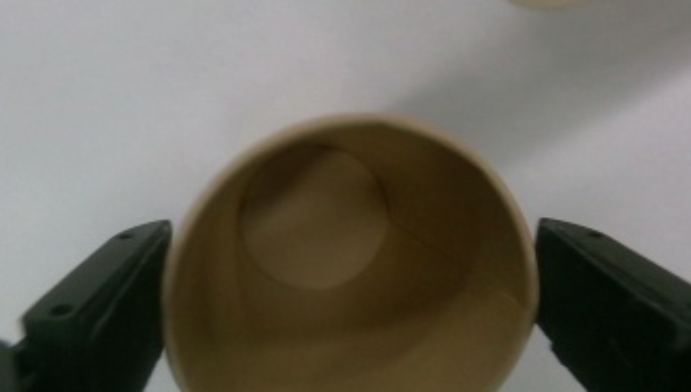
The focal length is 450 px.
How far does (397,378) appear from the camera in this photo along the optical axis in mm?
100

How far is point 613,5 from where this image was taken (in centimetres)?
16.9

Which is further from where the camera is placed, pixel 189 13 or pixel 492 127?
pixel 492 127

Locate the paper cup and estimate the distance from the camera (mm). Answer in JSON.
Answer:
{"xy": [347, 287], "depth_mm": 161}

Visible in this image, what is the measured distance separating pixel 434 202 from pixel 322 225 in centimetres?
5.5

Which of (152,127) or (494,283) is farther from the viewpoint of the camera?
(152,127)

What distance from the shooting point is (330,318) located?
0.140 metres

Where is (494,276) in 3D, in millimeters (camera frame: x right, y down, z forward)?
(31, 17, 98)

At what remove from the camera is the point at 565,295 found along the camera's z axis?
8.6 centimetres

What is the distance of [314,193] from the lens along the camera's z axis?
160 mm

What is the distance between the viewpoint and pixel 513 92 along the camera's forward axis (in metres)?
0.168

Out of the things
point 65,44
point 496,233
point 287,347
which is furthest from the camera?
point 65,44

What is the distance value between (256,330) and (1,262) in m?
0.103

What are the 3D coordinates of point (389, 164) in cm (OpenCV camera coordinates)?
(1.2, -0.9, 13.5)

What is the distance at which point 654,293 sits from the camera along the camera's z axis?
70 millimetres

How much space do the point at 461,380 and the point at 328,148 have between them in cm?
8.9

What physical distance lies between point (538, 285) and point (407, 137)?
38 millimetres

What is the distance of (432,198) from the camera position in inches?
4.63
